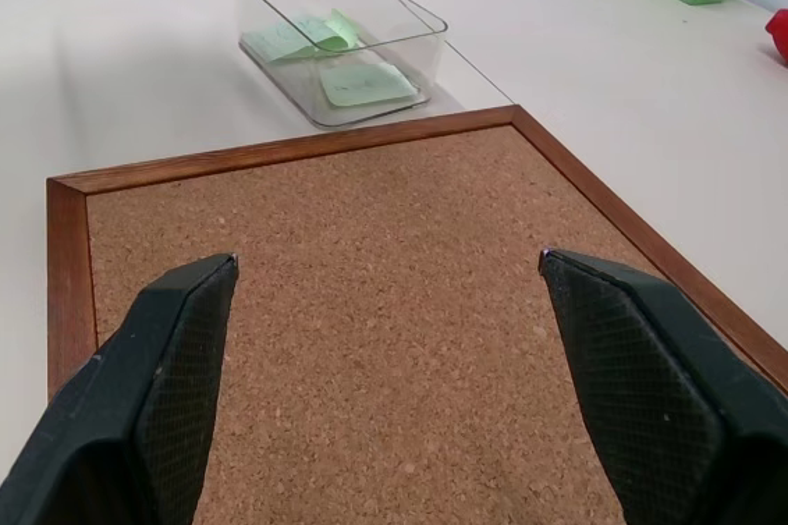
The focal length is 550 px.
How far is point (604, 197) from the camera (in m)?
0.301
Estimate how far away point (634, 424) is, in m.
0.071
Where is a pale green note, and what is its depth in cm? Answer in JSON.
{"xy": [350, 84], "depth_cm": 37.7}
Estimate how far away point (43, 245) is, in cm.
26.6
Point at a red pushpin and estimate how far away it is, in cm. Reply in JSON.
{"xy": [777, 28], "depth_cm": 47.1}
